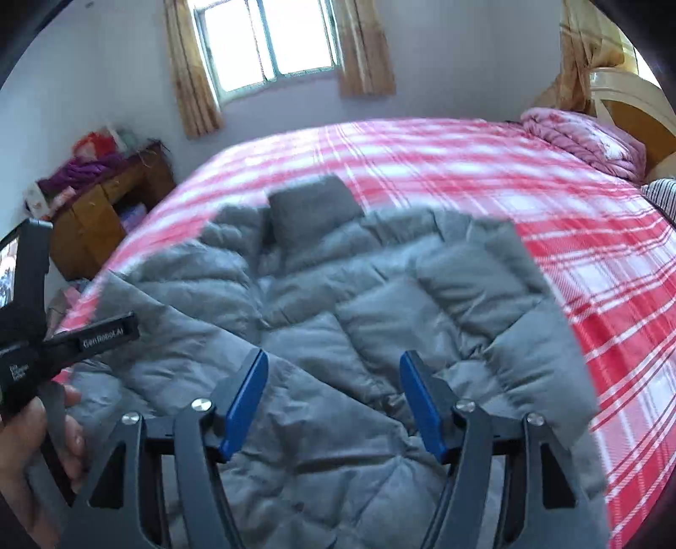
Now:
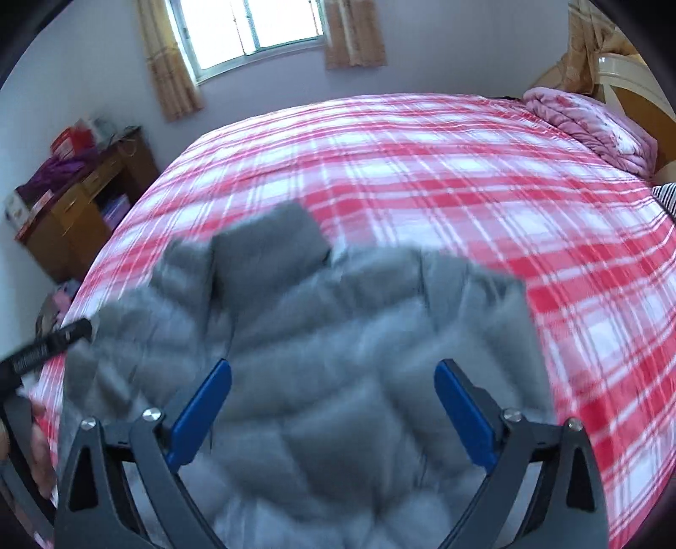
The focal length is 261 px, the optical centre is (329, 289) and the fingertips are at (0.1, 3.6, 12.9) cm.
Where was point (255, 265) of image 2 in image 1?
[304, 214]
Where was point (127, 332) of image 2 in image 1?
[176, 272]
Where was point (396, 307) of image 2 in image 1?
[418, 240]
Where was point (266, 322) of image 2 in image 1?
[314, 253]
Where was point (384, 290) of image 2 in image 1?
[408, 229]
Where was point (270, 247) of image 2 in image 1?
[316, 203]
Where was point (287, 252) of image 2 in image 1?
[329, 208]
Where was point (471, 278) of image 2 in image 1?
[473, 223]
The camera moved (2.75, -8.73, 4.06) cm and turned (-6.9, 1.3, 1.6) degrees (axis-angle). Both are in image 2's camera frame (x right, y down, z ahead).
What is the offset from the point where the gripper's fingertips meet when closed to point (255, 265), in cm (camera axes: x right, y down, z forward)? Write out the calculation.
Match in image 1: (304, 214)
Lens distortion: small
Corrected for the turn = (304, 214) rotated by (6.9, -1.3, -1.6) degrees = (294, 179)
Shift in y = 179 - 265 = -86 px
Pixels from centre = 179 - 289 = -110 px
Depth = (focal length * move down - pixels from centre * move ahead) / shift = (261 * (-8.73) - (-110) * 4.06) / (-86) = (-2278.53 - (-446.6)) / (-86) = -1831.93 / (-86) = 21.3 cm
Right of the camera ~ -6.2 cm
Down from the camera ~ -2.0 cm
From the fingertips = (right, down, depth) - fingertips = (-6.2, -2.0, 21.3) - (0.1, 3.6, 12.9) = (-6.3, -5.6, 8.4) cm
Between the fingers? no
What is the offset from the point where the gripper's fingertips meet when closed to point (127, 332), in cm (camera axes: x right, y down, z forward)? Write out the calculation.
Match in image 1: (176, 272)
Lens distortion: too large to triangulate
Estimated depth ~ 19.6 cm
Right of the camera ~ -19.8 cm
Down from the camera ~ 4.3 cm
From the fingertips = (right, down, depth) - fingertips = (-19.8, 4.3, 19.6) - (0.1, 3.6, 12.9) = (-19.9, 0.7, 6.7) cm
Between the fingers? no
